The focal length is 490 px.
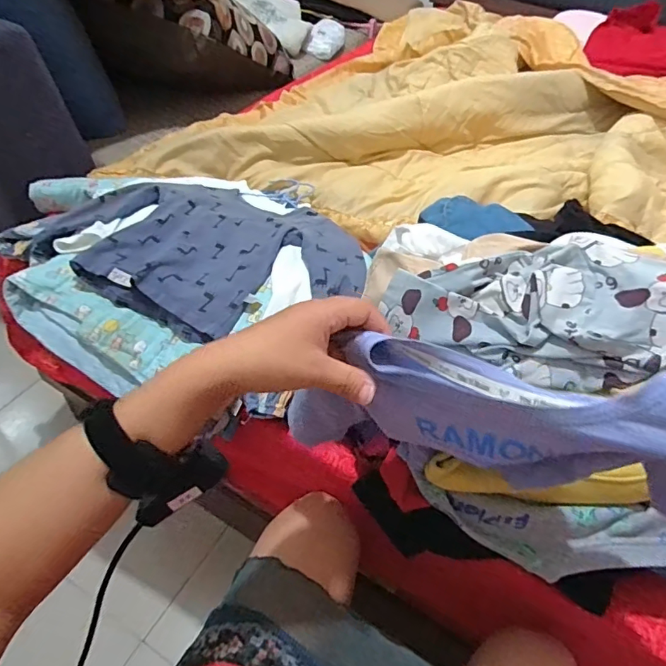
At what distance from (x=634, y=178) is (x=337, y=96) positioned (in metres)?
0.79

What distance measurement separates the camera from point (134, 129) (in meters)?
1.30

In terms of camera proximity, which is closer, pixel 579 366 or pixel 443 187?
pixel 579 366

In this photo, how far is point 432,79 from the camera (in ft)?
4.22

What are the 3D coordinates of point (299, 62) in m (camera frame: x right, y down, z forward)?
(-0.121, -0.991, 1.736)

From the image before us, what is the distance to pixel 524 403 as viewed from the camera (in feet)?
1.12

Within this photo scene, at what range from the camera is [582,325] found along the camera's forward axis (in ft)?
1.62

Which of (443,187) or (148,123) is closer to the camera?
(443,187)

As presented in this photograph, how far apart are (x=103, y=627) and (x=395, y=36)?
1.90 meters

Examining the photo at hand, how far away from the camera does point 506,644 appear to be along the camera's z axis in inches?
22.20

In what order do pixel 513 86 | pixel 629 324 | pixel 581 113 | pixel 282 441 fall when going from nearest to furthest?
pixel 629 324 → pixel 282 441 → pixel 513 86 → pixel 581 113

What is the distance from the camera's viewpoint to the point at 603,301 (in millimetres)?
493

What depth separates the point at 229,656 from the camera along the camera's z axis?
50.4cm

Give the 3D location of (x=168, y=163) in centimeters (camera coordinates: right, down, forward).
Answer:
(-32.3, -33.8, 95.7)

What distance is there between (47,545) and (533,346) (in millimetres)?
438

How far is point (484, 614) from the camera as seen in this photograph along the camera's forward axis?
747mm

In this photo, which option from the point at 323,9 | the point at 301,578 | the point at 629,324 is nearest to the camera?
the point at 629,324

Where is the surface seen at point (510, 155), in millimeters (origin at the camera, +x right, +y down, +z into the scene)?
(437, -440, 1176)

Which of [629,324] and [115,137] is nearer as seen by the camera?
[629,324]

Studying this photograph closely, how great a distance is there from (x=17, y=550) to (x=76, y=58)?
1142 millimetres

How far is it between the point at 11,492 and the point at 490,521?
0.42 meters

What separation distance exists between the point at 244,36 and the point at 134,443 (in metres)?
1.33

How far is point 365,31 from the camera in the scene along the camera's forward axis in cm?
201.2
